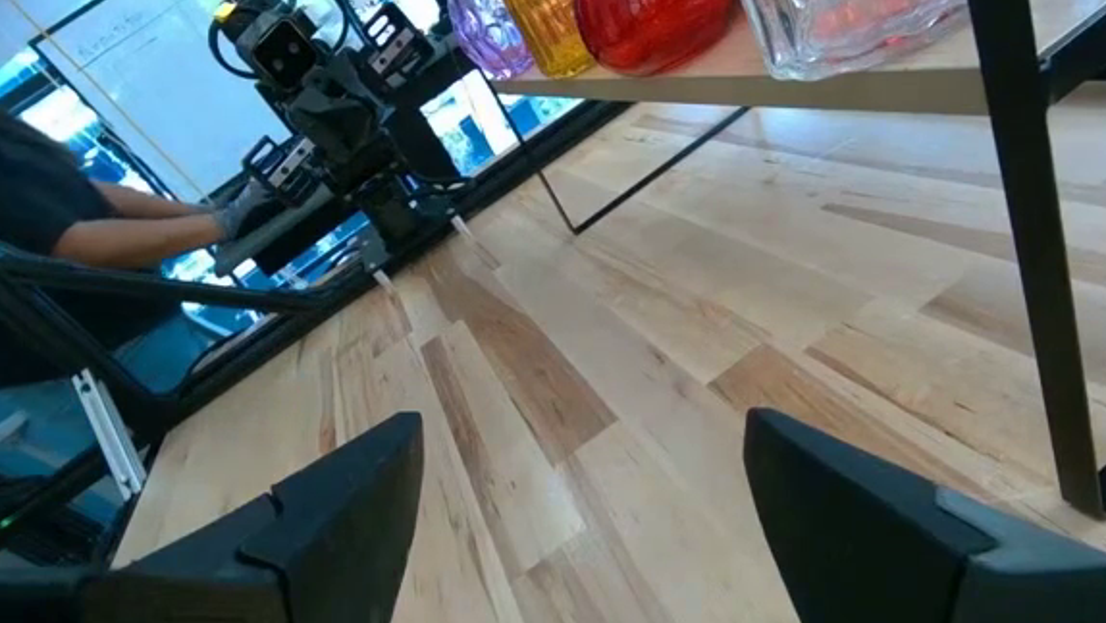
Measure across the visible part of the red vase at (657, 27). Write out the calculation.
Actual size ≈ 5.8 cm
Edges: (579, 27), (725, 27)
Apparent size = 725 - 579 = 146 px
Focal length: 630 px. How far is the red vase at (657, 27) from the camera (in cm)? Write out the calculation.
Distance from the camera = focal length × actual size / apparent size = 630 × 5.8 / 146 = 25.0 cm
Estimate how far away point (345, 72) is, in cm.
49.7
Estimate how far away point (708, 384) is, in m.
0.318
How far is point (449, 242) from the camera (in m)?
0.710
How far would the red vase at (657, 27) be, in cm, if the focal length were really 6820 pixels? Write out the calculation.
Distance from the camera = focal length × actual size / apparent size = 6820 × 5.8 / 146 = 270.9 cm
